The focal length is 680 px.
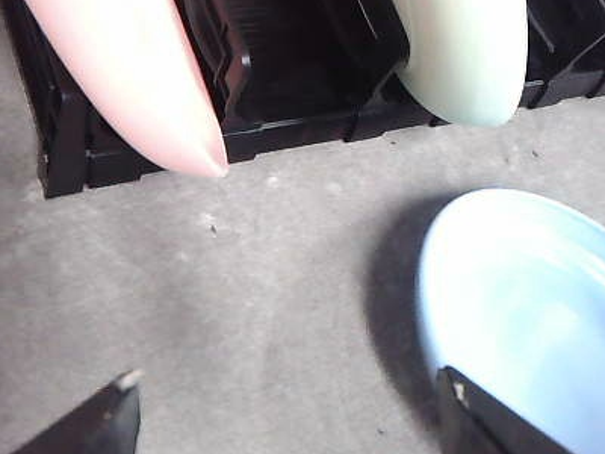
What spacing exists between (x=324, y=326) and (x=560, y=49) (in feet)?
0.73

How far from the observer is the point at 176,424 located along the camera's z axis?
28.4cm

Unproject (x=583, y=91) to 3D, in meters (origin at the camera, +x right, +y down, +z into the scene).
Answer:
(0.183, -0.088, 0.453)

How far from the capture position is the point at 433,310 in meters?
0.33

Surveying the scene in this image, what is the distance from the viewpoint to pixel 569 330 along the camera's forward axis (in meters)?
0.38

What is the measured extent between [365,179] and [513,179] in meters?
0.10

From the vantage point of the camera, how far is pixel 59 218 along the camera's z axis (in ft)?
0.98

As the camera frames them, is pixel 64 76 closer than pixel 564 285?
Yes

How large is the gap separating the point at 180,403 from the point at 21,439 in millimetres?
62

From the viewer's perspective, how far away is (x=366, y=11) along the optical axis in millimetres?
326

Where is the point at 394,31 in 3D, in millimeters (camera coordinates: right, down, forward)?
(40, -86, 302)

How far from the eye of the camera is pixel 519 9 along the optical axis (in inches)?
9.75

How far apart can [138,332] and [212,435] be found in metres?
0.05

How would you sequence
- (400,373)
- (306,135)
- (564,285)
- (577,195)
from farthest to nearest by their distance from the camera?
(577,195), (564,285), (306,135), (400,373)

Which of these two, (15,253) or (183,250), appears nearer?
(15,253)

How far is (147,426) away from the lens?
279 mm

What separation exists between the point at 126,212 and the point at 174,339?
62 mm

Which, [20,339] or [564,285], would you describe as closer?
[20,339]

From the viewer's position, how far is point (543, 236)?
1.284ft

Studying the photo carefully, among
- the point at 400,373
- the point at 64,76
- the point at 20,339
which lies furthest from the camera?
the point at 400,373

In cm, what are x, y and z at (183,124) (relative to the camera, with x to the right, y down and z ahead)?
(-3.7, -3.2, 21.3)

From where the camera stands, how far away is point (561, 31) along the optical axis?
40.7cm

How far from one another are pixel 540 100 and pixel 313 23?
0.509ft
